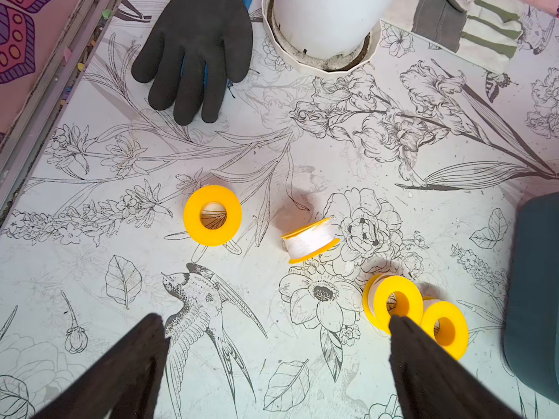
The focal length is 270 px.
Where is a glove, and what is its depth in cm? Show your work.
Pixel: (195, 51)
Opposite edges: (166, 5), (250, 59)
Apparent size = sqrt((250 - 166)^2 + (59 - 5)^2) = 100 px
True size: about 11.3 cm
Distance = focal length * true size / apparent size = 270 * 11.3 / 100 = 30.5 cm
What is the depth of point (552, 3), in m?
0.47
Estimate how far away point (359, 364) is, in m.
0.29
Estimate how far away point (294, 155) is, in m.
0.33
